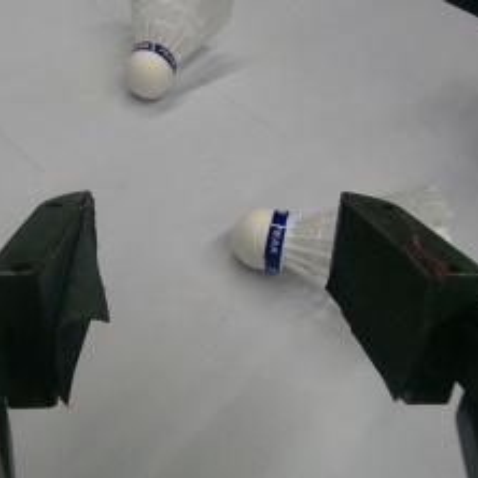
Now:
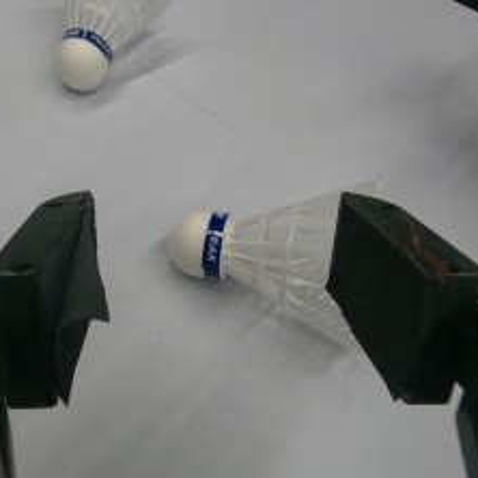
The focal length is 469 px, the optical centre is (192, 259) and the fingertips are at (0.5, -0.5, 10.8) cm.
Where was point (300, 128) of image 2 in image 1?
[348, 138]
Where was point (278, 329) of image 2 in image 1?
[329, 320]
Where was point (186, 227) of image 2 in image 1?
[250, 221]
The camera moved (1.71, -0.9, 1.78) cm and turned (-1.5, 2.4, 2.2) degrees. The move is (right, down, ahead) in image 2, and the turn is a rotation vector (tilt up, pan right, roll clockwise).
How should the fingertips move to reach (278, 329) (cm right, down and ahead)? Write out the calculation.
Match in image 1: (329, 320)
Lens distortion: small
Corrected for the turn = (329, 320) rotated by (1.5, -2.4, -2.2) degrees = (310, 302)
Disparity in x = 310 − 278 = 32 px
Pixels from centre = 310 − 192 = 118 px
Depth = (focal length × move right − pixels from centre × move ahead) ÷ disparity = (469 × 1.71 − 118 × 1.78) ÷ 32 = (801.99 − 210.04) ÷ 32 = 591.95 ÷ 32 = 18.5 cm
Right of the camera = (x − centre x) × depth ÷ focal length = (278 − 192) × 18.5 ÷ 469 = 3.4 cm
Down from the camera = (y − centre y) × depth ÷ focal length = (329 − 259) × 18.5 ÷ 469 = 2.8 cm
From the fingertips = (right, down, depth) − fingertips = (3.4, 2.8, 18.5) − (0.5, -0.5, 10.8) = (2.9, 3.3, 7.7) cm
Would the fingertips close on that exact spot? no
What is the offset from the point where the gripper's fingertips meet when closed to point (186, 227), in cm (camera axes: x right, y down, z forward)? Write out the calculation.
Match in image 1: (250, 221)
Lens distortion: small
Corrected for the turn = (250, 221) rotated by (1.5, -2.4, -2.2) degrees = (229, 207)
Disparity in x = 229 − 186 = 43 px
Pixels from centre = 229 − 192 = 37 px
Depth = (focal length × move right − pixels from centre × move ahead) ÷ disparity = (469 × 1.71 − 37 × 1.78) ÷ 43 = (801.99 − 65.86) ÷ 43 = 736.13 ÷ 43 = 17.1 cm
Right of the camera = (x − centre x) × depth ÷ focal length = (186 − 192) × 17.1 ÷ 469 = -0.2 cm
Down from the camera = (y − centre y) × depth ÷ focal length = (227 − 259) × 17.1 ÷ 469 = -1.2 cm
From the fingertips = (right, down, depth) − fingertips = (-0.2, -1.2, 17.1) − (0.5, -0.5, 10.8) = (-0.7, -0.7, 6.3) cm
Would the fingertips close on that exact spot? no
